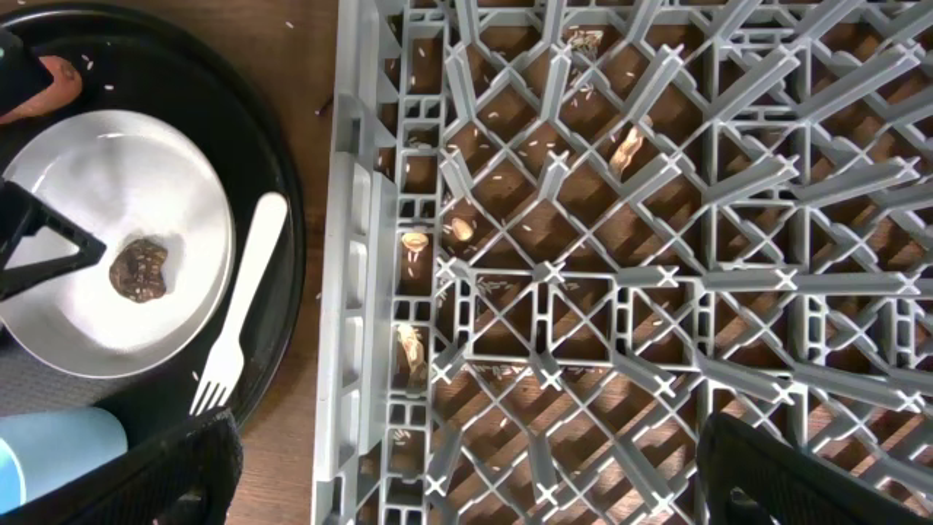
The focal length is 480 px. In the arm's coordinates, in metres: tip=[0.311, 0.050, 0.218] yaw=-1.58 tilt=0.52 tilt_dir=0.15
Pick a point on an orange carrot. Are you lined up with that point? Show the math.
Orange carrot: at (64, 86)
Going straight down, the gripper lands at: (492, 343)
Offset right in the image ≈ -0.304 m
Offset up in the image ≈ 0.175 m
Image right, in the arm's axes = (cos(yaw), sin(yaw)) = (cos(-1.58), sin(-1.58)) = (-0.009, -1.000)
Image up, in the arm's axes = (-sin(yaw), cos(yaw)) = (1.000, -0.009)
Move = offset right × image right + offset up × image up = -0.304 × (-0.009, -1.000) + 0.175 × (1.000, -0.009) = (0.178, 0.302) m
Target = tip + move = (0.311, 0.050) + (0.178, 0.302) = (0.489, 0.352) m
Length of the move = √(0.178² + 0.302²) = 0.351 m
Lined up (within 0.02 m)? 0.351 ≥ 0.02, so no
